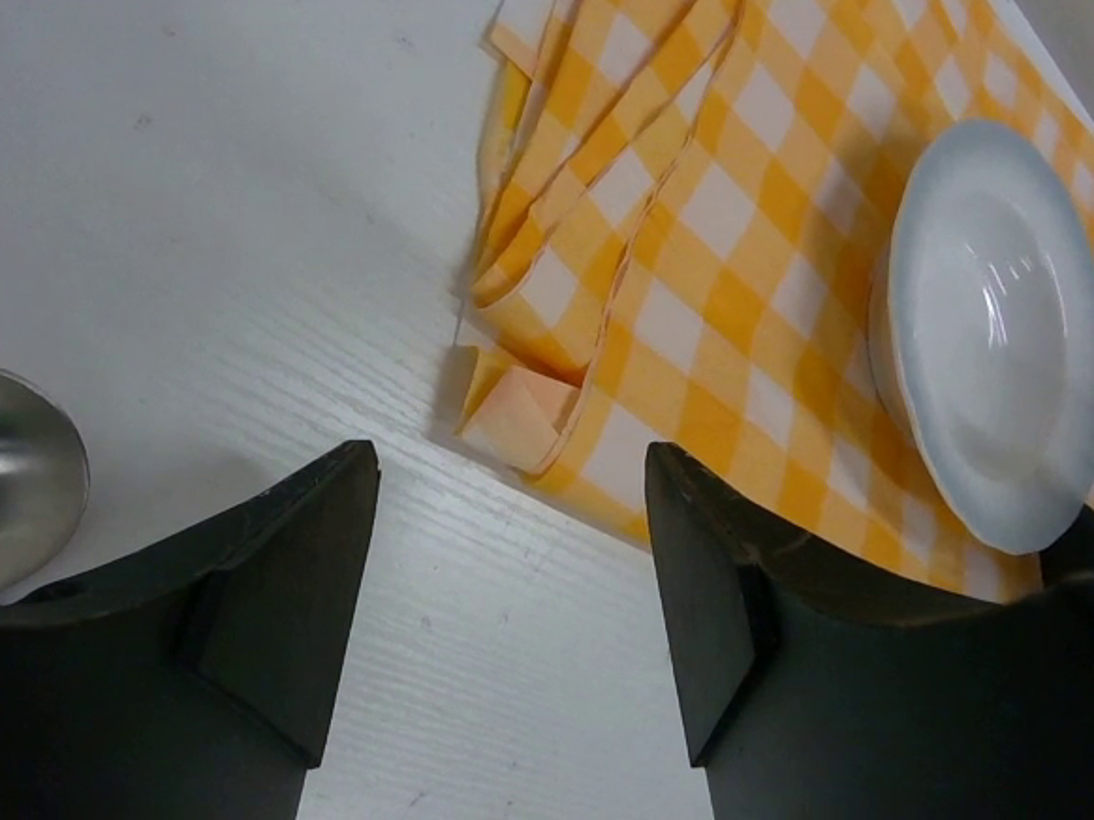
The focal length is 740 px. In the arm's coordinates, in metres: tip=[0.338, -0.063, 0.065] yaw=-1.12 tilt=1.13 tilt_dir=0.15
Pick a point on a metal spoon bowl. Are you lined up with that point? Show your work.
Metal spoon bowl: at (15, 467)
Going straight down, the gripper lands at: (411, 468)
Error right in the image ≈ -0.086 m
Error up in the image ≈ -0.002 m
Image right, in the arm's axes = (cos(yaw), sin(yaw)) = (cos(-1.12), sin(-1.12)) = (0.436, -0.900)
Image up, in the arm's axes = (-sin(yaw), cos(yaw)) = (0.900, 0.436)
Move = error right × image right + error up × image up = -0.086 × (0.436, -0.900) + (-0.002) × (0.900, 0.436) = (-0.039, 0.077) m
Goal = tip + move = (0.338, -0.063) + (-0.039, 0.077) = (0.299, 0.014) m
Distance to move = √((-0.039)² + 0.077²) = 0.086 m
Lined up (within 0.02 m)? 0.086 ≥ 0.02, so no
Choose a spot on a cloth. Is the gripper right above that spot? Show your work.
Cloth: at (726, 91)
Going straight down, the gripper lands at: (411, 468)
Error right in the image ≈ 0.110 m
Error up in the image ≈ 0.136 m
Image right, in the arm's axes = (cos(yaw), sin(yaw)) = (cos(-1.12), sin(-1.12)) = (0.436, -0.900)
Image up, in the arm's axes = (-sin(yaw), cos(yaw)) = (0.900, 0.436)
Move = error right × image right + error up × image up = 0.110 × (0.436, -0.900) + 0.136 × (0.900, 0.436) = (0.170, -0.040) m
Goal = tip + move = (0.338, -0.063) + (0.170, -0.040) = (0.508, -0.103) m
Distance to move = √(0.170² + (-0.040)²) = 0.175 m
Lined up (within 0.02 m)? 0.175 ≥ 0.02, so no
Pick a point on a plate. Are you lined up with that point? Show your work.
Plate: at (989, 335)
Going straight down, the gripper lands at: (411, 468)
Error right in the image ≈ 0.285 m
Error up in the image ≈ 0.065 m
Image right, in the arm's axes = (cos(yaw), sin(yaw)) = (cos(-1.12), sin(-1.12)) = (0.436, -0.900)
Image up, in the arm's axes = (-sin(yaw), cos(yaw)) = (0.900, 0.436)
Move = error right × image right + error up × image up = 0.285 × (0.436, -0.900) + 0.065 × (0.900, 0.436) = (0.183, -0.228) m
Goal = tip + move = (0.338, -0.063) + (0.183, -0.228) = (0.521, -0.291) m
Distance to move = √(0.183² + (-0.228)²) = 0.292 m
Lined up (within 0.02 m)? 0.292 ≥ 0.02, so no
